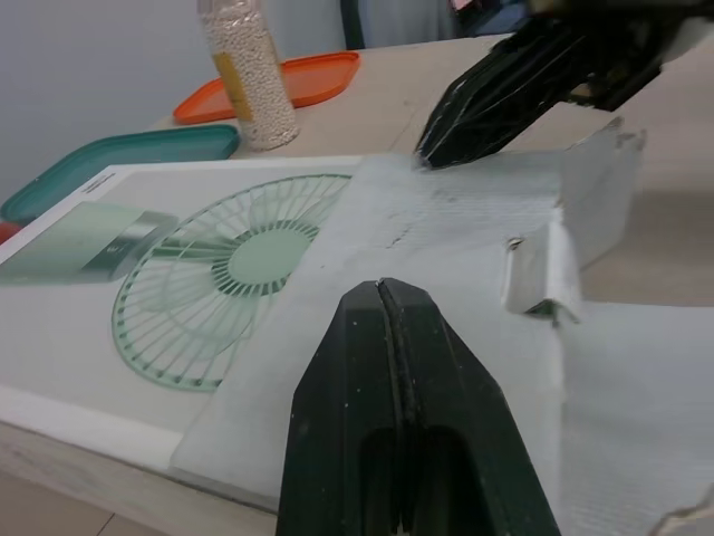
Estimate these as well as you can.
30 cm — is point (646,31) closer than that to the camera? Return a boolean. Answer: true
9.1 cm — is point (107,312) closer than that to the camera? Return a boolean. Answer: false
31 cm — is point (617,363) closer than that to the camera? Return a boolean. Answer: true
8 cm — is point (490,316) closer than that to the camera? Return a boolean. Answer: false
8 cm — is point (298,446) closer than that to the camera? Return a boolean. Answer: true
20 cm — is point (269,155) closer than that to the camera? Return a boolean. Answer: false
